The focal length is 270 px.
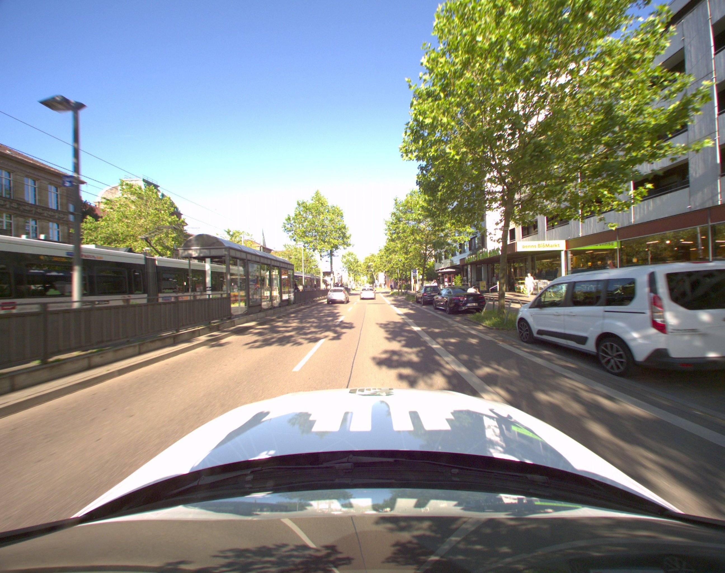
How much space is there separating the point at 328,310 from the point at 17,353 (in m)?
13.8

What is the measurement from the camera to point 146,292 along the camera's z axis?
46.8ft

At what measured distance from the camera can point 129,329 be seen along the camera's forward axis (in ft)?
18.5

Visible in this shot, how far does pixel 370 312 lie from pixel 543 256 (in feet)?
58.4

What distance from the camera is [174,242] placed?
3526 centimetres

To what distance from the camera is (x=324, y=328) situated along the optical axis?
10.1 metres

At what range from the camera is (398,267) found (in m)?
50.2

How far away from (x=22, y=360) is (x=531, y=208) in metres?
12.5

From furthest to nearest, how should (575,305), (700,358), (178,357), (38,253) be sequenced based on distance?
(38,253) → (178,357) → (575,305) → (700,358)

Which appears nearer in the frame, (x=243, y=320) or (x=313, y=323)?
(x=243, y=320)

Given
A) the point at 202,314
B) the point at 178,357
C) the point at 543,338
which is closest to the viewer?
the point at 178,357

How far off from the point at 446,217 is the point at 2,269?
1590cm

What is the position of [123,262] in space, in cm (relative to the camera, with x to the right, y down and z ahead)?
(-1178, -106, 1309)

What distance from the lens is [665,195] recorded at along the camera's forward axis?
47.6 feet

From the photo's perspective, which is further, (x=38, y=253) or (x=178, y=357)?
(x=38, y=253)

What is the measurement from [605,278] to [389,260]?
4039 centimetres

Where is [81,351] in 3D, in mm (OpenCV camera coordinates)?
(-5083, 1173, 4817)

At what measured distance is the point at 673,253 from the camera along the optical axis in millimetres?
19010

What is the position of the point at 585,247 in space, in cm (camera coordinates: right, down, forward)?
(1497, -254, 1862)

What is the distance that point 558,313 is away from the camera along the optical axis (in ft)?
19.3

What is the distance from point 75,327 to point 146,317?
1.48 meters

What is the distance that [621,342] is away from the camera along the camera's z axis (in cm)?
443

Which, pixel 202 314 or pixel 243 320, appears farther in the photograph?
pixel 243 320
